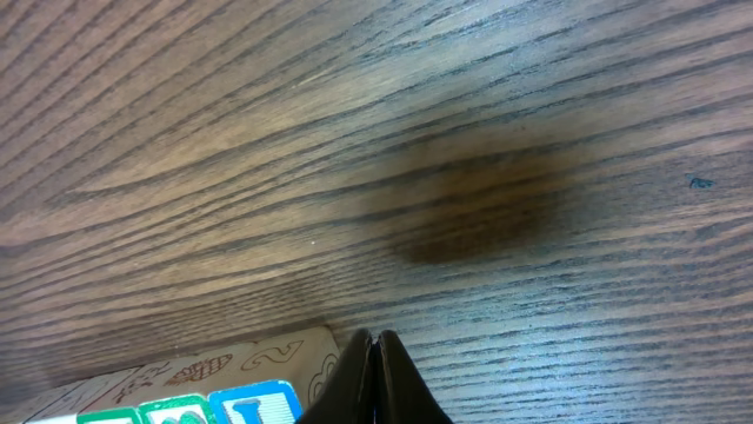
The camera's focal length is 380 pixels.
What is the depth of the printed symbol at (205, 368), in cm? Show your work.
Actual size ≈ 2.4 cm
Endpoints: (166, 382), (229, 361)
Size in the image = √((229 − 166)² + (382 − 361)²) = 66 px
Distance from the camera = focal length × actual size / size in the image = 380 × 2.4 / 66 = 13.8 cm
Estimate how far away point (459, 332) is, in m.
0.119
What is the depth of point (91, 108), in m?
0.138
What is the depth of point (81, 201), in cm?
14.9
